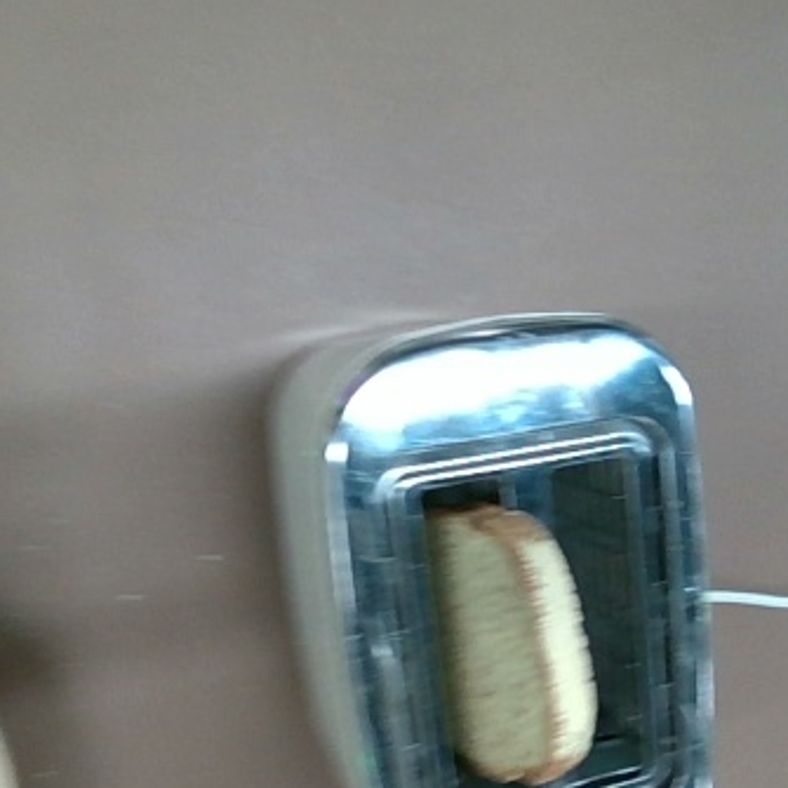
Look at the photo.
Along its longest axis, the bread located at [513, 648] measures 0.105 meters.
